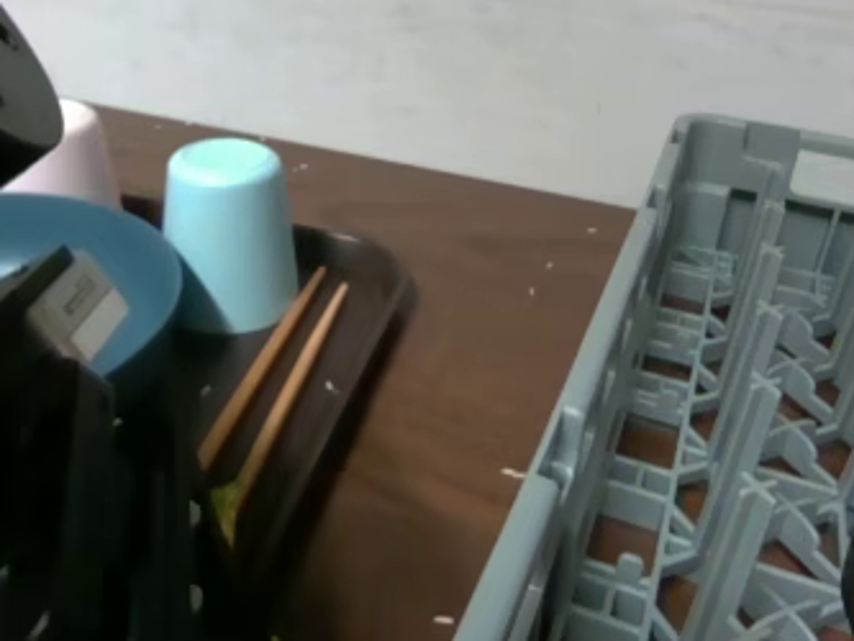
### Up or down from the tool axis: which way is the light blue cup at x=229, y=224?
down

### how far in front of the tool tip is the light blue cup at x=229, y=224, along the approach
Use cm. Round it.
31

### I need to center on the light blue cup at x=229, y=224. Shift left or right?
left

